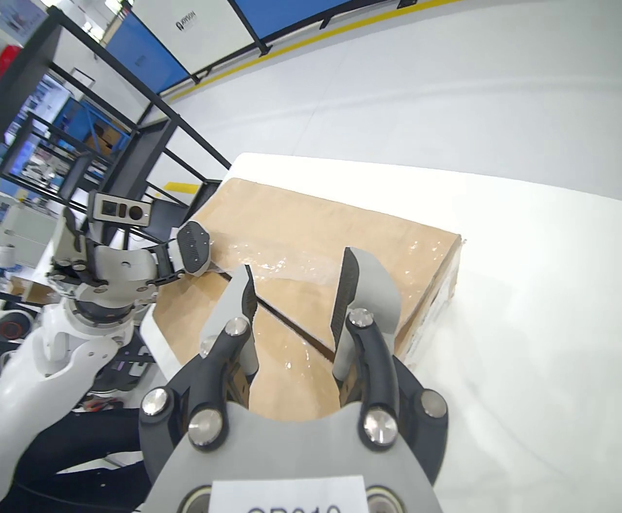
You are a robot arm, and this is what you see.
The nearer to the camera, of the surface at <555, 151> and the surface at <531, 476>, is the surface at <531, 476>.
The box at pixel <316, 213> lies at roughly 24 centimetres from the camera.
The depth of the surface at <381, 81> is 130 centimetres.
